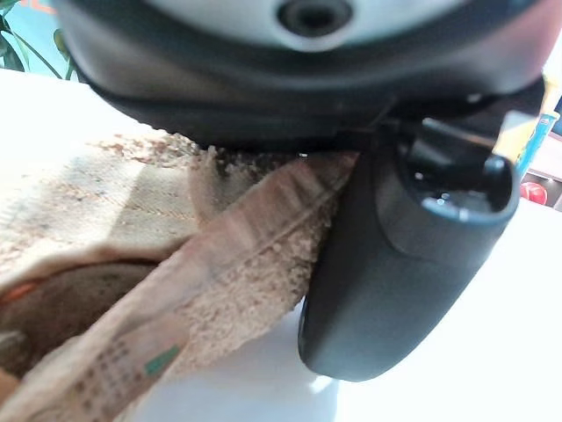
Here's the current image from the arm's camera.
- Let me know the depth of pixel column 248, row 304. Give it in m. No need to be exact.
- Maybe 0.07 meters.
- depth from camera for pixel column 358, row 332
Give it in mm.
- Close to 70 millimeters.
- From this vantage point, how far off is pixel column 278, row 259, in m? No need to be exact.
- It's about 0.07 meters away.
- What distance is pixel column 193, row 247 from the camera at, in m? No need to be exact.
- That's 0.07 meters.
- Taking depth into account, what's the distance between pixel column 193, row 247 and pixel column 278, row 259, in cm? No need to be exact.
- Around 2 centimeters, point to point.
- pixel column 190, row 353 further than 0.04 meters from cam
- Yes.
